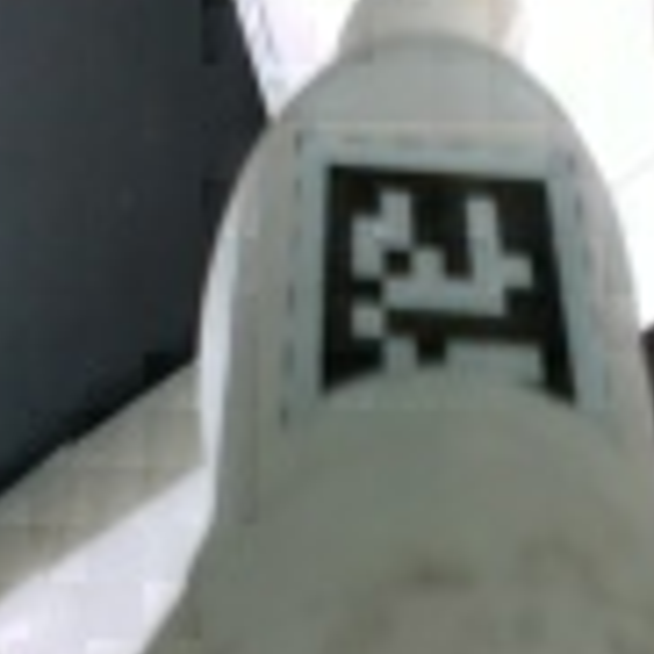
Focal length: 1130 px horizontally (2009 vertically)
From the camera, how far is the spot at pixel (535, 25), in meters? 0.179
What's the camera's distance to the spot at pixel (25, 434), in meters? 0.271
The spot at pixel (607, 125) and the spot at pixel (82, 492): which of them is farther from the lens? spot at pixel (82, 492)
